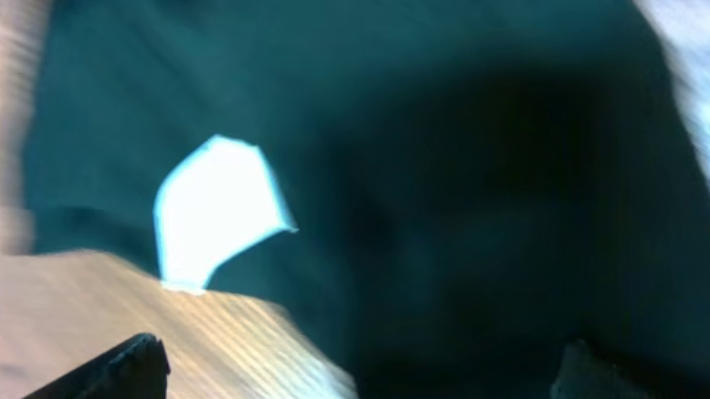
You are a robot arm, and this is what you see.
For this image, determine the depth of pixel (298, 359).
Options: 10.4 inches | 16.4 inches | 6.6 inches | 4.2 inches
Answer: 6.6 inches
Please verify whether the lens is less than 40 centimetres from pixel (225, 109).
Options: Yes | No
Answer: Yes
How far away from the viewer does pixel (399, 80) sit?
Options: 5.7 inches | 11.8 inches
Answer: 5.7 inches
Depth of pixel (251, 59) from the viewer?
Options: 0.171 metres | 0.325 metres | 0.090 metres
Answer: 0.171 metres
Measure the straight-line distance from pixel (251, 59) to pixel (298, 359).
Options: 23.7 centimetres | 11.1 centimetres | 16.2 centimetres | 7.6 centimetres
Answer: 11.1 centimetres
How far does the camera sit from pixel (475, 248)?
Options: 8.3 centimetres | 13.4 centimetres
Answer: 13.4 centimetres
